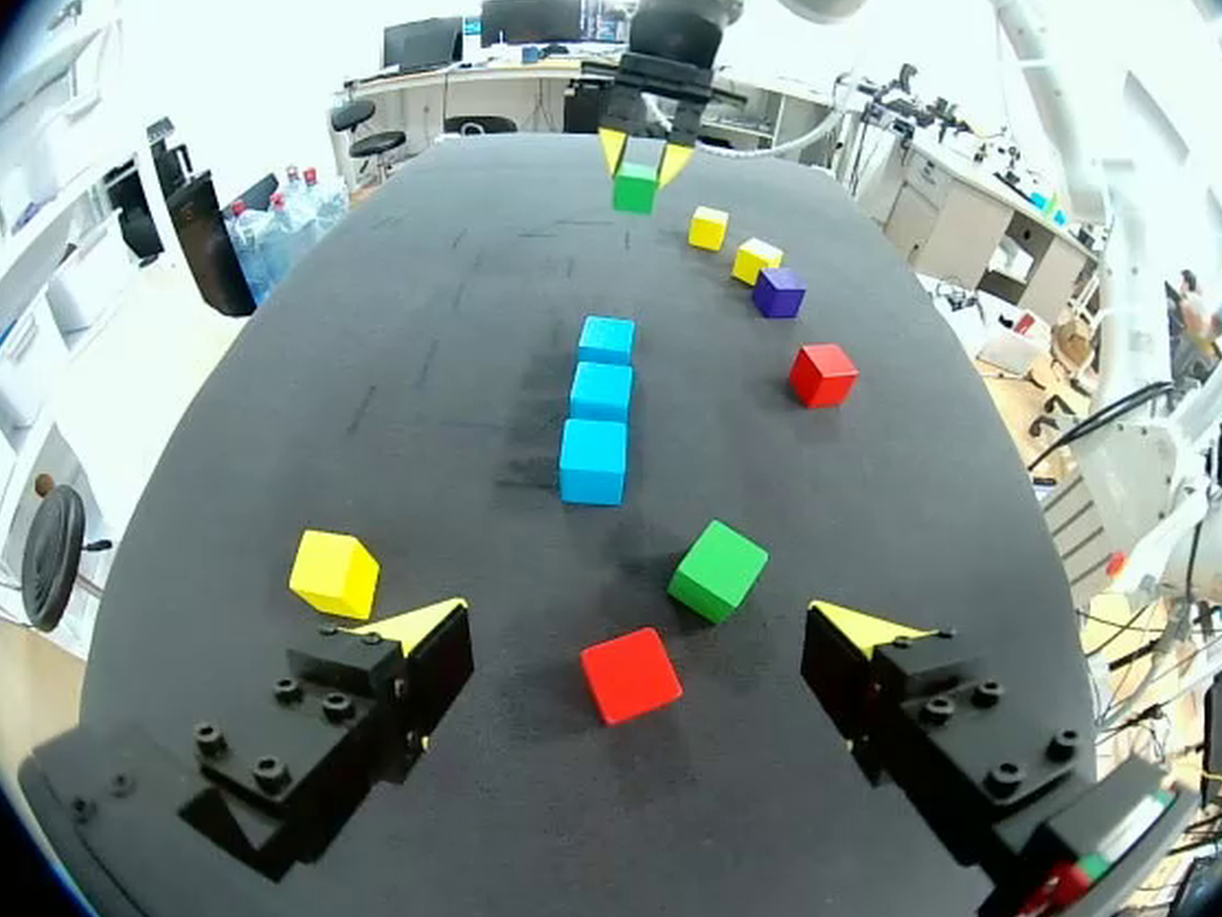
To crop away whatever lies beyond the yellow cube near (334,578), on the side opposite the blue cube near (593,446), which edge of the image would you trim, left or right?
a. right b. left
b
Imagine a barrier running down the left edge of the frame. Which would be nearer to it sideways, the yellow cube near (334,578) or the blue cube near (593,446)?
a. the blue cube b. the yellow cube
b
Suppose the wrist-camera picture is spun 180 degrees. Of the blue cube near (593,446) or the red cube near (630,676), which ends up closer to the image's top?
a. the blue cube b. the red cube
b
